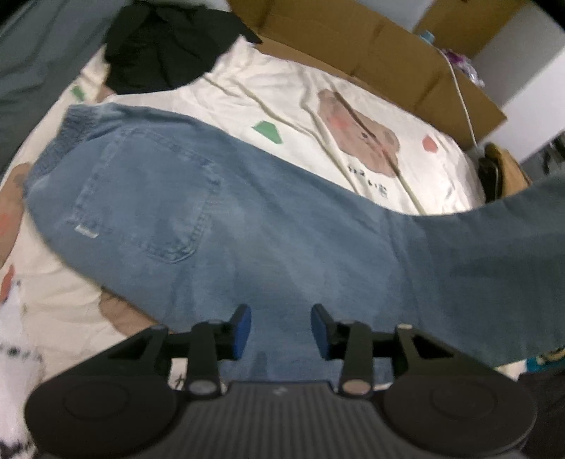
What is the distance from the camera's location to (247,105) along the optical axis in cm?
40.9

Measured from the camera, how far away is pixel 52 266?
0.24 m

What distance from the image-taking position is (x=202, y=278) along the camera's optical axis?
282 mm

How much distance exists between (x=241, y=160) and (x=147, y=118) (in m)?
0.15

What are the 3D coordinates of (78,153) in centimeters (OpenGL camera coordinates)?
(-25.4, 12.2, -24.6)

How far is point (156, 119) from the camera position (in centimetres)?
31.0

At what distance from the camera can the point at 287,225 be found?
33.7cm

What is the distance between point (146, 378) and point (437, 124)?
0.86 m

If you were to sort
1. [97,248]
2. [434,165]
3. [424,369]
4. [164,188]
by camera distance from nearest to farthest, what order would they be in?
[424,369] → [97,248] → [164,188] → [434,165]

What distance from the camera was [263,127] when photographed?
40.5 cm

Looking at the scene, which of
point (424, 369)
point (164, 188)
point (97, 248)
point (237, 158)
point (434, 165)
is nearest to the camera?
point (424, 369)

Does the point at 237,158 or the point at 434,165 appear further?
the point at 434,165

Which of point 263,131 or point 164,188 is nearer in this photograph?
point 164,188

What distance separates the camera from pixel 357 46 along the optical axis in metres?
0.52

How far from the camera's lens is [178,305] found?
0.27m

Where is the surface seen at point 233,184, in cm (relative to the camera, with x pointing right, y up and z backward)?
(-5.8, 8.4, -33.0)

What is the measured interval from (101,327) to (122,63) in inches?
17.13

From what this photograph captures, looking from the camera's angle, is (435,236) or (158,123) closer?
(158,123)

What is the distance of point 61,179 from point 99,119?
0.314 ft

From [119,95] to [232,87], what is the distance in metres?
0.21

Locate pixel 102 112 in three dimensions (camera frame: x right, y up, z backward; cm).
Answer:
(-24.1, 18.8, -26.5)

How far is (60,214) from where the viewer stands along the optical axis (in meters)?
0.23

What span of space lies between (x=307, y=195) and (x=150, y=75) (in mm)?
346
